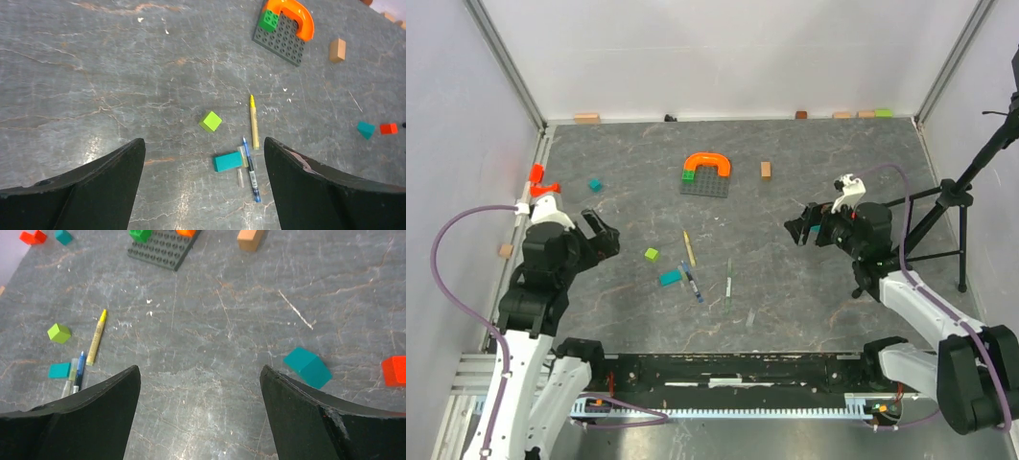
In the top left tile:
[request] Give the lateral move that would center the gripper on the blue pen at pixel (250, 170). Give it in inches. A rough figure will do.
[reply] Right by 3 in.
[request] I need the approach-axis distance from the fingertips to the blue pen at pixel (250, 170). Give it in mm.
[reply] About 82 mm.
